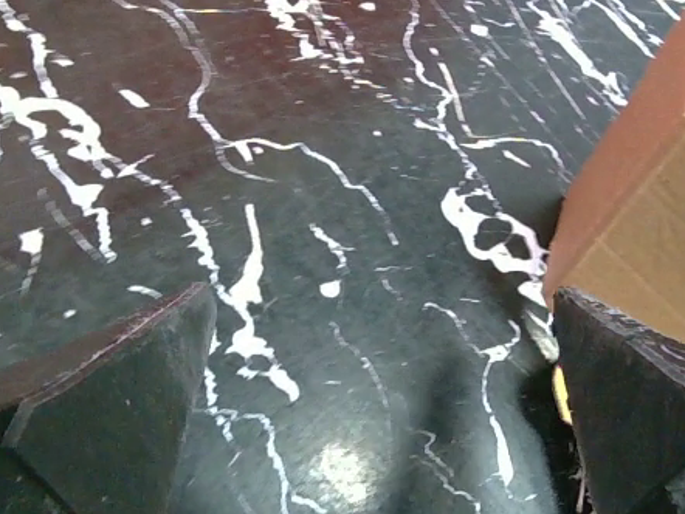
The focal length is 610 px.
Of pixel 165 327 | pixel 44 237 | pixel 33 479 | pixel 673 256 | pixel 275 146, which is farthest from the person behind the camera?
pixel 275 146

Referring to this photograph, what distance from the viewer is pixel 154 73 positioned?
8.49 inches

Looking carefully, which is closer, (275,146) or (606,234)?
(606,234)

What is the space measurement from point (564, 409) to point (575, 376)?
65 millimetres

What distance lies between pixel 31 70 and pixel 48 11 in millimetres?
27

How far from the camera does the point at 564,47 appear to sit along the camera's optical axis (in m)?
0.255

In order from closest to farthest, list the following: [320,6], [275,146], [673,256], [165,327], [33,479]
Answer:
[33,479] < [165,327] < [673,256] < [275,146] < [320,6]

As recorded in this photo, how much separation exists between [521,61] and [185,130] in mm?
141

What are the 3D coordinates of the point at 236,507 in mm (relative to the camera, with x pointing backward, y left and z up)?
(-166, 28, -67)

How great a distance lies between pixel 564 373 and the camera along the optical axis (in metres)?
0.138

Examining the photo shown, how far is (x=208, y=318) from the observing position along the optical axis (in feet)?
0.499

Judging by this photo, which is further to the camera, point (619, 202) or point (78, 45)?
point (78, 45)

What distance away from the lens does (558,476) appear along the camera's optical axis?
0.182 metres

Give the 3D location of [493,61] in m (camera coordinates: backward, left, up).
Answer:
(-0.245, -0.063, 0.082)

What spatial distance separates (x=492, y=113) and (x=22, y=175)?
0.547 ft

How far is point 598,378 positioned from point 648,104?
8.4cm

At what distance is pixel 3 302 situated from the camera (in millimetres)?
178

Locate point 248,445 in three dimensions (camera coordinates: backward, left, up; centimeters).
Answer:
(-17.3, 2.6, -5.2)

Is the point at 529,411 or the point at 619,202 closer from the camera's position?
the point at 619,202

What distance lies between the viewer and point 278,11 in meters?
0.236

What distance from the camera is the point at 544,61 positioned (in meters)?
0.250

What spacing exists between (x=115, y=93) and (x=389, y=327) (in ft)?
0.403

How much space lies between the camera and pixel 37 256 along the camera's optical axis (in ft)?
0.605
